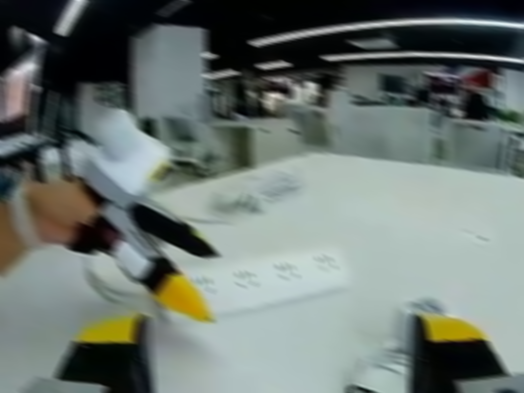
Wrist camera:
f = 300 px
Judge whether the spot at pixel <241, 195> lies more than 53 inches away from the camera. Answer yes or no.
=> no
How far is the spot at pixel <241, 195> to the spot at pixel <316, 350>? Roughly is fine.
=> 15 inches
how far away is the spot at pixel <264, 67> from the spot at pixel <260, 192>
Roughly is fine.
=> 199 inches
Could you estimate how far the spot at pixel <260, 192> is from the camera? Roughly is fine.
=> 24 inches
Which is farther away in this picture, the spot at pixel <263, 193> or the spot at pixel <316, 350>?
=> the spot at pixel <263, 193>
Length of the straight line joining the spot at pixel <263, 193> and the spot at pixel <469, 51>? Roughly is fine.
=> 208 inches
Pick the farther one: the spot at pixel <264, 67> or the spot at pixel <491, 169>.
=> the spot at pixel <264, 67>
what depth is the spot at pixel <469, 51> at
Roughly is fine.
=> 144 inches
